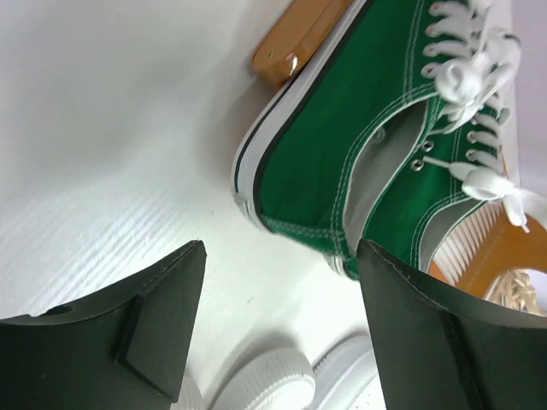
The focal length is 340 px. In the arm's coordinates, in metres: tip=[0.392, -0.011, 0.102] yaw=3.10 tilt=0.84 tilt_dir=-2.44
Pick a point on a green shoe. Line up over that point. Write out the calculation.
Green shoe: pixel (320, 158)
Where the gripper would land: (196, 200)
Error right in the picture: about 0.041 m
Error up in the picture: about 0.032 m
Picture right, in the arm's axes = (cos(yaw), sin(yaw)) = (cos(3.10), sin(3.10)) = (-0.999, 0.042)
Picture up, in the arm's axes = (-sin(yaw), cos(yaw)) = (-0.042, -0.999)
Move = error right * picture right + error up * picture up = 0.041 * (-0.999, 0.042) + 0.032 * (-0.042, -0.999) = (-0.042, -0.030) m
Goal = tip + move = (0.392, -0.011) + (-0.042, -0.030) = (0.350, -0.041) m
Distance to move = sqrt((-0.042)^2 + (-0.030)^2) = 0.052 m
Lined up already (within 0.02 m)? 0.052 >= 0.02, so no
